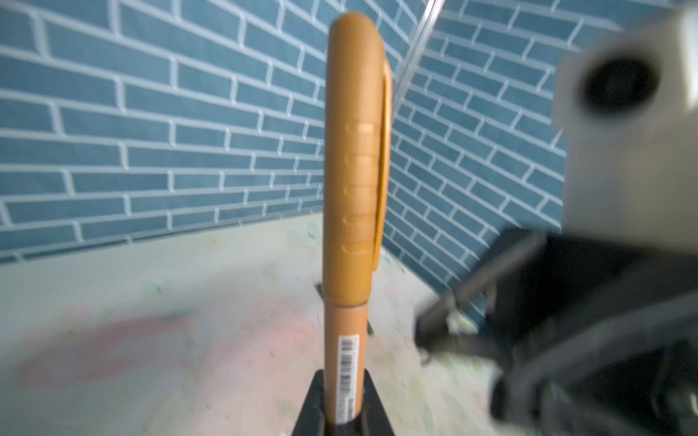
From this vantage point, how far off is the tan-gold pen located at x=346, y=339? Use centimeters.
6.4 centimeters

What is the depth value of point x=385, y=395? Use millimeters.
402 millimeters

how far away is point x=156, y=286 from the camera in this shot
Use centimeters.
39.6 centimeters

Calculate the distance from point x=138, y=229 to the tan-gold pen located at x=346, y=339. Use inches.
20.7 inches

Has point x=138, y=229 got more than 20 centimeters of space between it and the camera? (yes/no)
yes

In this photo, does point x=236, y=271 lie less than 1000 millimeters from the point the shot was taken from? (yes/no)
yes

